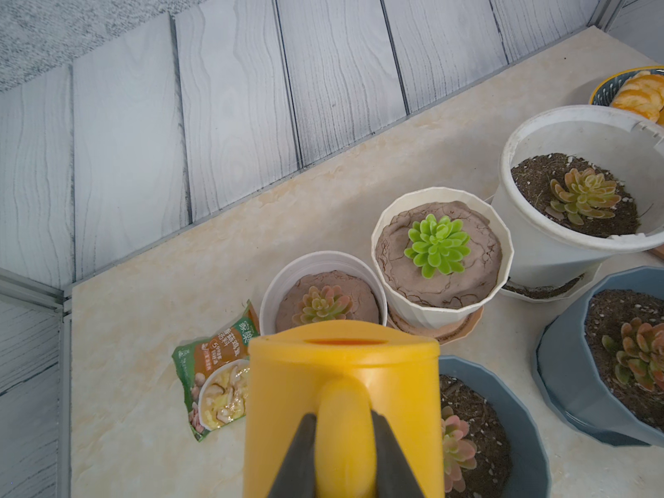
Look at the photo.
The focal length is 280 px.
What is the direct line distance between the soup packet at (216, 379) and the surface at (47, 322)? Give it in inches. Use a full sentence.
As the crow flies, the soup packet at (216, 379) to the surface at (47, 322) is 14.8 in.
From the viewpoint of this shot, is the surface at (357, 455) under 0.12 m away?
yes
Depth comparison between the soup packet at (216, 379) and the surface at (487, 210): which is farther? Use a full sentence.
In terms of distance to the camera, between the soup packet at (216, 379) and the surface at (487, 210) the larger belongs to the soup packet at (216, 379).
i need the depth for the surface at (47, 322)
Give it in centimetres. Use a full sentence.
From the lens, the surface at (47, 322) is about 49.3 cm away.
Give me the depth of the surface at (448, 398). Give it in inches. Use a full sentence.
In camera coordinates, the surface at (448, 398) has a depth of 10.4 in.
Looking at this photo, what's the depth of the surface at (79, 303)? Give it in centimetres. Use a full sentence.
The estimated depth of the surface at (79, 303) from the camera is 48.2 cm.
